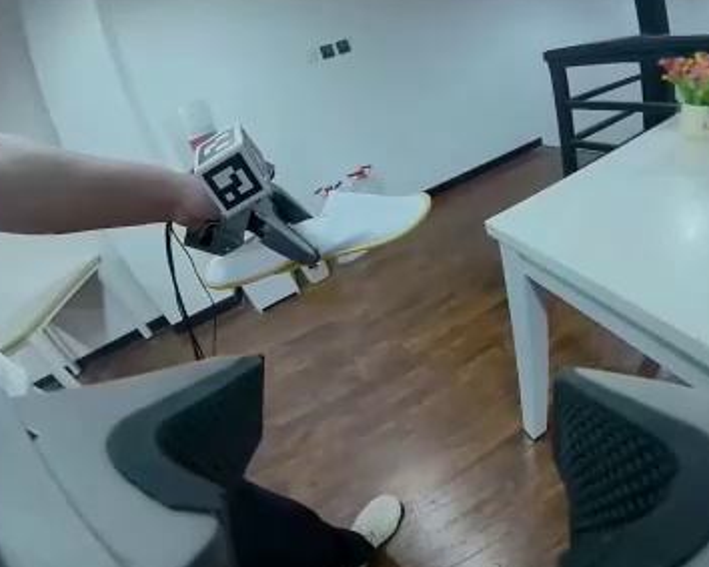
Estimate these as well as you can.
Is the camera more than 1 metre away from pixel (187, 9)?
yes
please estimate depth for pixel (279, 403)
Approximately 1.45 metres.
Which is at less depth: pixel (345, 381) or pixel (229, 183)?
Closer: pixel (229, 183)
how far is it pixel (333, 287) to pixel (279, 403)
Somewhere around 0.84 metres.
